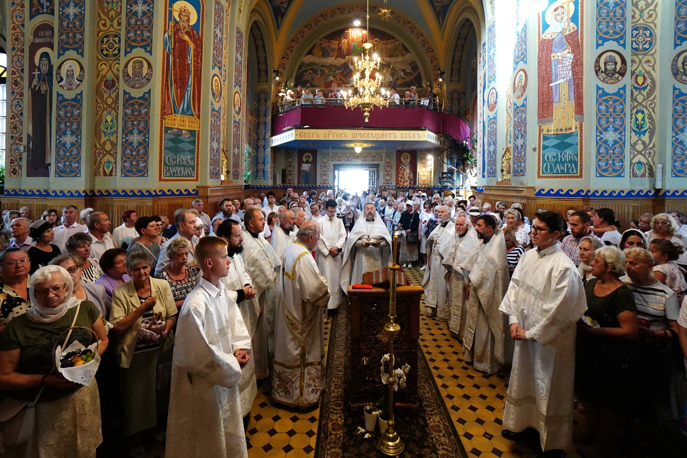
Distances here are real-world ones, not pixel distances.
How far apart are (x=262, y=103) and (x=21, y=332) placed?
17.6m

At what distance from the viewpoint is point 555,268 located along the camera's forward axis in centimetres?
276

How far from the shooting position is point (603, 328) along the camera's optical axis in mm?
2730

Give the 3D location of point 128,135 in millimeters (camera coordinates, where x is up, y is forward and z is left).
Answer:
(1897, 7523, 4361)

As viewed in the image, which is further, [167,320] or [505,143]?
[505,143]

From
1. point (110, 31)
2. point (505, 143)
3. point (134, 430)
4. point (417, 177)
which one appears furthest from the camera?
point (417, 177)

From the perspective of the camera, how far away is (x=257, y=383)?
4.10m

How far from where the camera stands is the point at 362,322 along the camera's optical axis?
11.7 ft

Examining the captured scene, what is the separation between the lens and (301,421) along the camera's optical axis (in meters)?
3.45

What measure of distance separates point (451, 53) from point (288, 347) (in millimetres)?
18433

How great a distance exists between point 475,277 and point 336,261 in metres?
2.73

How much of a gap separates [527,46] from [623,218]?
427 centimetres

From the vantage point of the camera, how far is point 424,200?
14305 mm

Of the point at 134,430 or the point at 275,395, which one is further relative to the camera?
the point at 275,395

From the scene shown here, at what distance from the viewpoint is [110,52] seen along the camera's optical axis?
752 cm

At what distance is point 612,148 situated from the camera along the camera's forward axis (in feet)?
24.3

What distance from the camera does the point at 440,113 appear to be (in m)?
17.0

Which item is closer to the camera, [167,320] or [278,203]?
[167,320]

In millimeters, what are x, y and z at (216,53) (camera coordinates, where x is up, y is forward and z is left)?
(4339, 9180, 3135)

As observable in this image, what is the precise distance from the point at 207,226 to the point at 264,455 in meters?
5.57

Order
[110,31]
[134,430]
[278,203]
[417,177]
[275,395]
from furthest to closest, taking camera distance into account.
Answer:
[417,177]
[278,203]
[110,31]
[275,395]
[134,430]

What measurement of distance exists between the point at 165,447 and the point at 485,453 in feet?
8.10

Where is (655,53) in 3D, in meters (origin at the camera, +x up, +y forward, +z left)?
(3.44, 7.28, -6.14)
